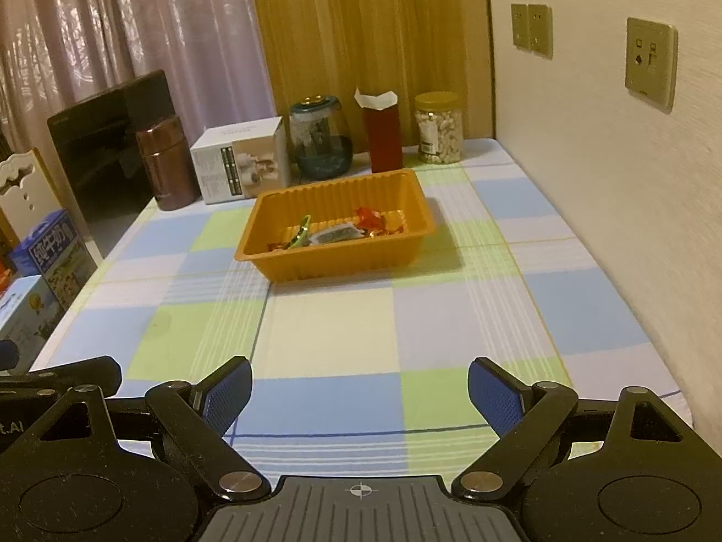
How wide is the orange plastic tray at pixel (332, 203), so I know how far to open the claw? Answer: 10.7 inches
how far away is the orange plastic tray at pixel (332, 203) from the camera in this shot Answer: 27.7 inches
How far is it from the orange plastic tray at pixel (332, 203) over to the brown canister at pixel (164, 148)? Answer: 16.0 inches
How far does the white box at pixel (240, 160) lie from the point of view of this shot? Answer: 31.3 inches
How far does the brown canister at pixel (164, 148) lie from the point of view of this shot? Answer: 30.9 inches
